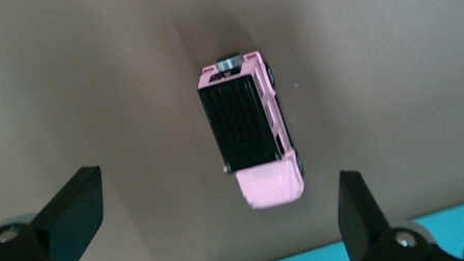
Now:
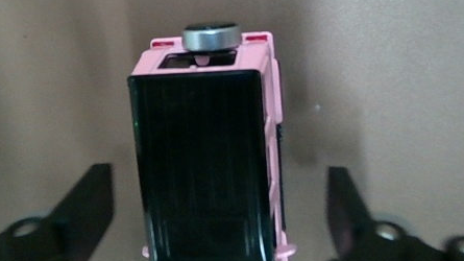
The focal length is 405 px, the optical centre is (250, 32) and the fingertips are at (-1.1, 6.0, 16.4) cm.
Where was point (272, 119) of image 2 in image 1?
[267, 92]
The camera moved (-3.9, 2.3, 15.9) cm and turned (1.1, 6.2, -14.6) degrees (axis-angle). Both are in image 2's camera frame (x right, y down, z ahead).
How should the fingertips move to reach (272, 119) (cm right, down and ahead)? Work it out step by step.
Same point in image 1: (267, 92)
Lens distortion: small
Without the rotation = (267, 92) rotated by (-1.1, -6.2, 14.6) degrees = (207, 97)
Shift in x = 207 − 272 = -65 px
Pixels from centre = 207 − 250 = -43 px
Depth = (focal length × move right − pixels from centre × move ahead) ÷ shift = (405 × (-3.9) − (-43) × 15.9) ÷ (-65) = (-1579.5 − (-683.7)) ÷ (-65) = -895.8 ÷ (-65) = 13.8 cm
Right of the camera = (x − centre x) × depth ÷ focal length = (272 − 250) × 13.8 ÷ 405 = 0.7 cm
Down from the camera = (y − centre y) × depth ÷ focal length = (119 − 32) × 13.8 ÷ 405 = 3.0 cm
Offset = (right, down, depth) − fingertips = (0.7, 3.0, 13.8) − (-1.1, 6.0, 16.4) = (1.8, -3.0, -2.6) cm
Would the fingertips close on that exact spot? no
